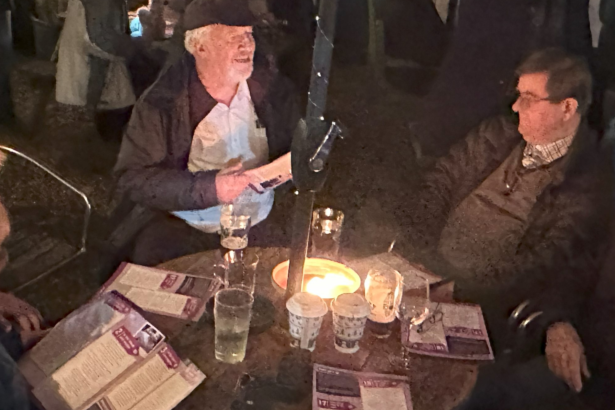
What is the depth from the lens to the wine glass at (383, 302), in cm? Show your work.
Edge pixels: (382, 267), (387, 335)
True size across the view ≈ 17.5 cm
Size in the image = √((387 − 382)² + (335 − 267)²) = 68 px
Focal length ≈ 780 px
Distance from the camera = focal length × true size ÷ size in the image = 780 × 17.5 ÷ 68 = 200.7 cm
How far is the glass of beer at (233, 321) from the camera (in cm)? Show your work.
Edge pixels: (235, 287), (224, 362)
True size across the view ≈ 17.8 cm
Size in the image = √((235 − 224)² + (362 − 287)²) = 76 px
Distance from the camera = focal length × true size ÷ size in the image = 780 × 17.8 ÷ 76 = 182.7 cm
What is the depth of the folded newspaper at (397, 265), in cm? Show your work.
Edge pixels: (349, 264), (440, 278)
True size across the view ≈ 26.2 cm
Size in the image = √((440 − 349)² + (278 − 264)²) = 92 px
Distance from the camera = focal length × true size ÷ size in the image = 780 × 26.2 ÷ 92 = 222.1 cm
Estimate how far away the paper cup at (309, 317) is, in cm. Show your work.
Edge pixels: (307, 292), (308, 351)
True size across the view ≈ 14.0 cm
Size in the image = √((308 − 307)² + (351 − 292)²) = 59 px
Distance from the camera = focal length × true size ÷ size in the image = 780 × 14.0 ÷ 59 = 185.1 cm
